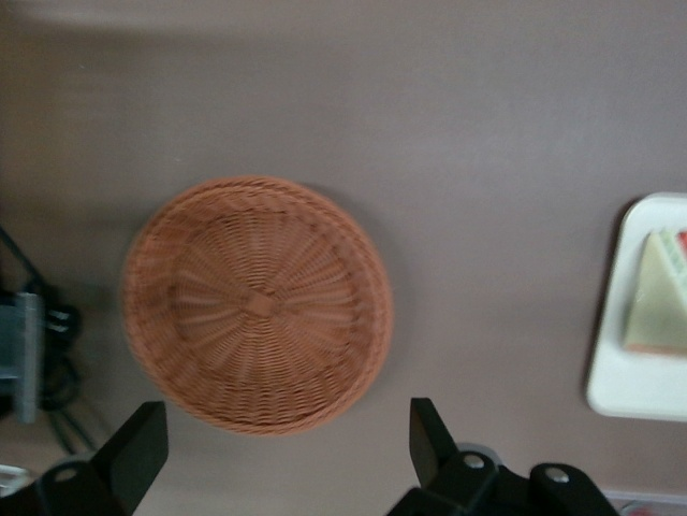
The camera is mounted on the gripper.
Find the real distance, not the image one, between the point at [107, 36] and the point at [312, 453]. (Unit: centimeters) Round it. Just the number.
55
What is the depth value of the point at [107, 36] in centimeters? Round it. Just the number.
44
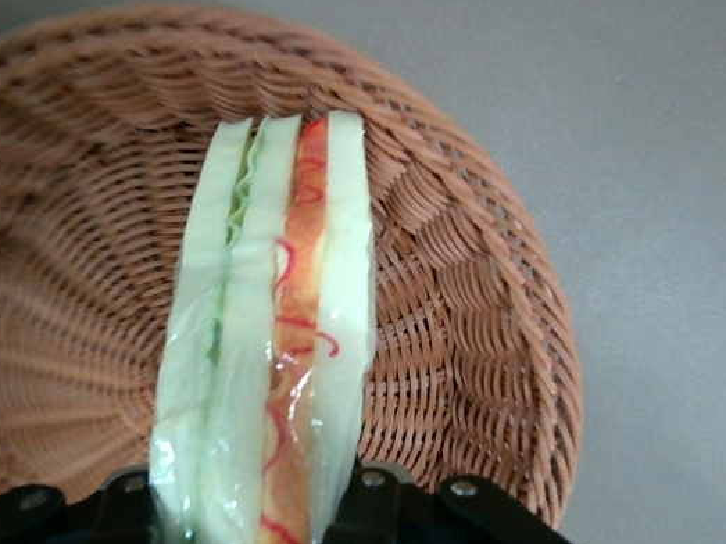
Find the real distance, not the image one, between the point at [483, 165] and the point at [625, 224]. (Unit: centimeters) Round it. Just the number.
9
What is the depth value of the point at [704, 261] in centimeters? Round it. Just the number.
24
